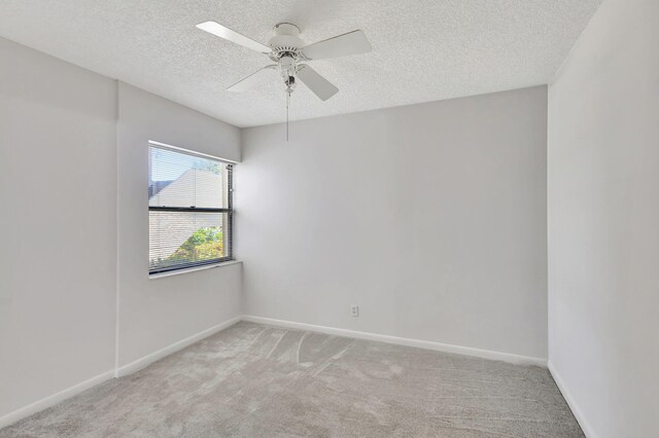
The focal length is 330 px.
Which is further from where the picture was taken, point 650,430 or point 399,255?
point 399,255

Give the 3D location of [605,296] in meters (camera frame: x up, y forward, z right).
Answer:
(-0.41, 1.71, 1.45)

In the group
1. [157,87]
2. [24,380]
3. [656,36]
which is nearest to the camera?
[656,36]

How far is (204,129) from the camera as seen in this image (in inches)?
142

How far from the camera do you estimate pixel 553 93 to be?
2.67 metres

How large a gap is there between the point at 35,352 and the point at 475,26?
353cm

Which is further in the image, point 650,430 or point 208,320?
point 208,320

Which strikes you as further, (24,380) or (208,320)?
(208,320)

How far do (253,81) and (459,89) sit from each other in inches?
73.1

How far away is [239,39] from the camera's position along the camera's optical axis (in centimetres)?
168

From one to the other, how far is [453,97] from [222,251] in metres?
3.15

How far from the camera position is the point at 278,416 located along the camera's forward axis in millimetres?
2180

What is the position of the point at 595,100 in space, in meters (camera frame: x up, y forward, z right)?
(0.67, 1.83, 1.49)

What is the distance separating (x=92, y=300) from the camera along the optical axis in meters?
2.56

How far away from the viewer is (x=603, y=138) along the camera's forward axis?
172 cm

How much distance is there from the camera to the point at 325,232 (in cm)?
373

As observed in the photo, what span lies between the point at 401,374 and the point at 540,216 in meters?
1.84

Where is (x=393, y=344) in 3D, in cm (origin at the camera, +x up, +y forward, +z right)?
(-130, 338, 67)

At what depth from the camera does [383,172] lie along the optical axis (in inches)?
136

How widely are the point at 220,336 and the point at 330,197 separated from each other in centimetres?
197

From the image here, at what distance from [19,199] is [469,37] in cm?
309

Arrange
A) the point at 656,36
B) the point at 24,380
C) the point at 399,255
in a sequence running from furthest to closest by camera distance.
the point at 399,255 → the point at 24,380 → the point at 656,36

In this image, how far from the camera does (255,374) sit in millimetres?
2754
